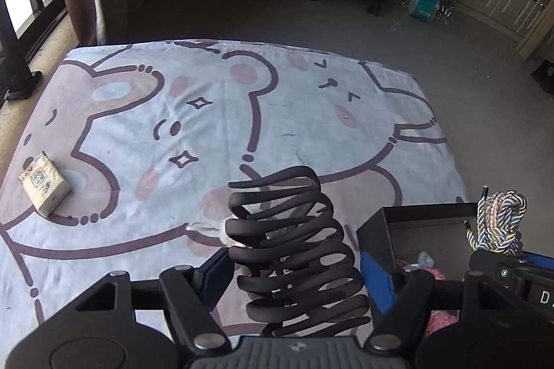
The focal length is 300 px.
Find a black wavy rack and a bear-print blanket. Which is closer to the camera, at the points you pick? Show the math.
Black wavy rack: pixel (290, 284), depth ≈ 13.1 cm
Bear-print blanket: pixel (148, 130), depth ≈ 36.3 cm
Depths: 13.1 < 36.3
Closer to the camera: black wavy rack
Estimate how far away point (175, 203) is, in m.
0.32
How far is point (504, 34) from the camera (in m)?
1.61
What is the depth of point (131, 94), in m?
0.39
